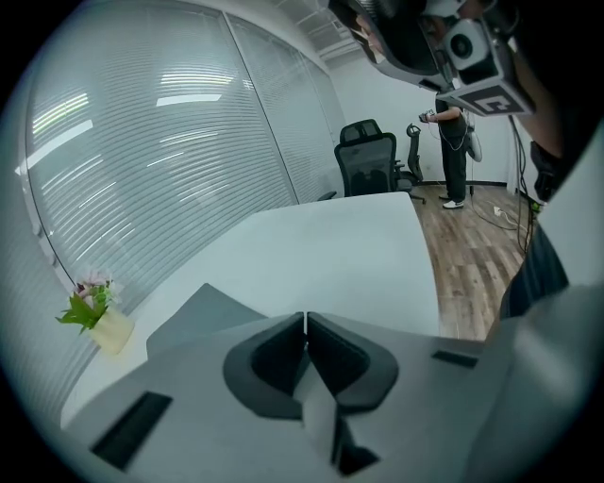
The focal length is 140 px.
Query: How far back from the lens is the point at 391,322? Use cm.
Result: 10.0 cm
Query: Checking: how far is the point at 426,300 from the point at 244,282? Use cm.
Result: 23.3 cm
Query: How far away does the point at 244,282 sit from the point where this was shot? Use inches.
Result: 8.3 in
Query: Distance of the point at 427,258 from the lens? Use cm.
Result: 13.5 cm
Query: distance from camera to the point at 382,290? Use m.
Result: 0.129 m
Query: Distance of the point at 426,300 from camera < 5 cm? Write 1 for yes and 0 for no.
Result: 0
